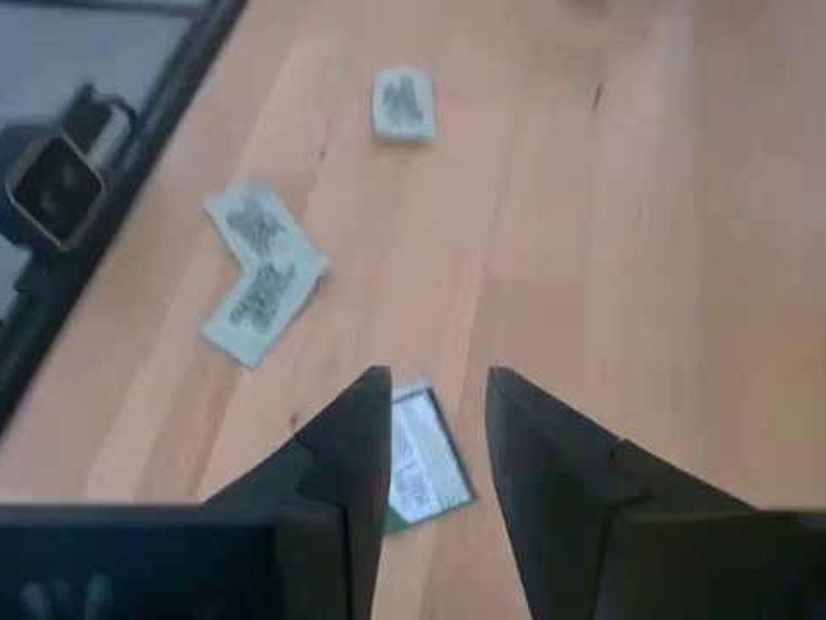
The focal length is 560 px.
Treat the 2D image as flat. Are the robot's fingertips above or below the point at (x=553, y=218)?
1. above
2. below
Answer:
2.
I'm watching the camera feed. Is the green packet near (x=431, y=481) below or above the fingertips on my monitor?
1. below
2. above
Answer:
1.
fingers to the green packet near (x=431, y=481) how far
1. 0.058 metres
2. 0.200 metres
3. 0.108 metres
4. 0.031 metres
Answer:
3.
